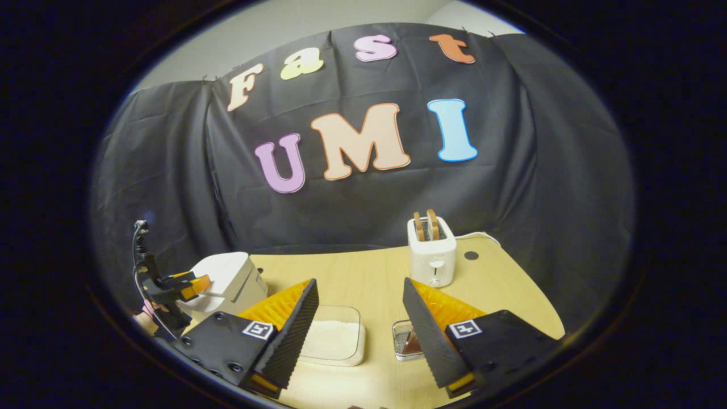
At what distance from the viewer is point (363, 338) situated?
0.31m

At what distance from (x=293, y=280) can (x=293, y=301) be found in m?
0.57

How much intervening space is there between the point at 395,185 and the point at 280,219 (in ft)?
1.96

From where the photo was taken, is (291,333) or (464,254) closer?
(291,333)

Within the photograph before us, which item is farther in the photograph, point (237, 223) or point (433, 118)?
point (237, 223)

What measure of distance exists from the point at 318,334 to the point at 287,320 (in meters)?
0.38

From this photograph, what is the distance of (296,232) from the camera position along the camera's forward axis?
2.905 feet

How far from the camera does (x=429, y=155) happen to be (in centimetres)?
65.5

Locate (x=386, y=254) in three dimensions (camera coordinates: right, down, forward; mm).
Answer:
(90, 196, 693)

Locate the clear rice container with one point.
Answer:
(335,341)

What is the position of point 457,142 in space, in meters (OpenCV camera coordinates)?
(0.376, -0.305, 0.618)

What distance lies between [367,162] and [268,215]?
1.974 ft

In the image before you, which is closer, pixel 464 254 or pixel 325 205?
pixel 464 254

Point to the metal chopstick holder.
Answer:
(401, 338)

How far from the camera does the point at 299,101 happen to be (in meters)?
0.64

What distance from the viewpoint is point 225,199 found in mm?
853

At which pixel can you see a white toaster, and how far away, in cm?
(433, 253), 41.6 cm

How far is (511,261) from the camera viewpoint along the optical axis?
0.48 metres

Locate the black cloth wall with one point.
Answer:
[170, 170]

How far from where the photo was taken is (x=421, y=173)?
0.68 metres

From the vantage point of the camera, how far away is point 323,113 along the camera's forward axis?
65.4 cm
